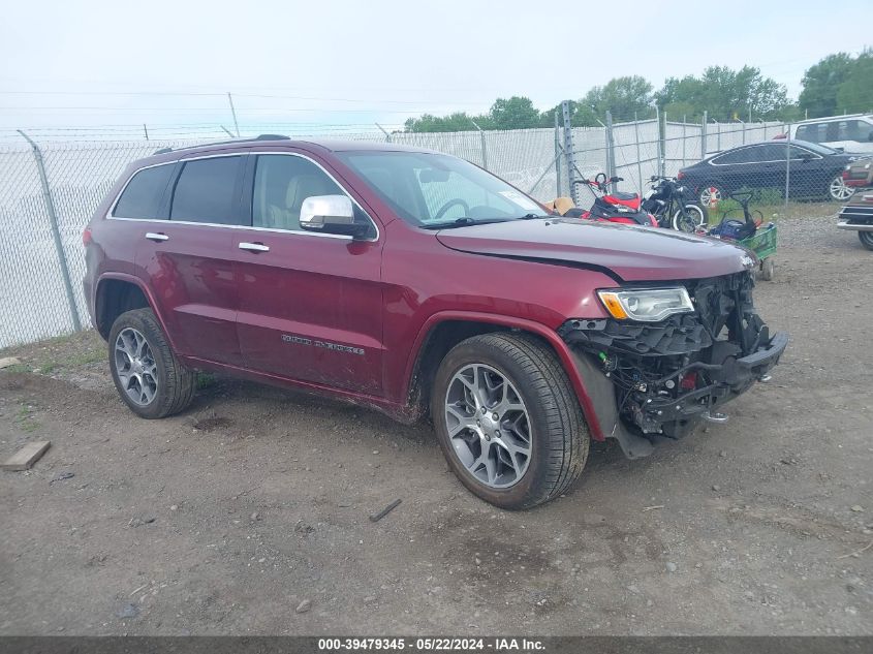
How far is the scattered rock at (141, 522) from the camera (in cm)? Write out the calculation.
Edge pixels: (128, 523), (155, 520)
Actual size ~ 14.7 cm
Size in the image = sqrt((155 - 128)**2 + (523 - 520)**2) = 27 px
Focal length ~ 710 px
Distance from the camera = focal length * actual size / size in the image = 710 * 14.7 / 27 = 386.6 cm
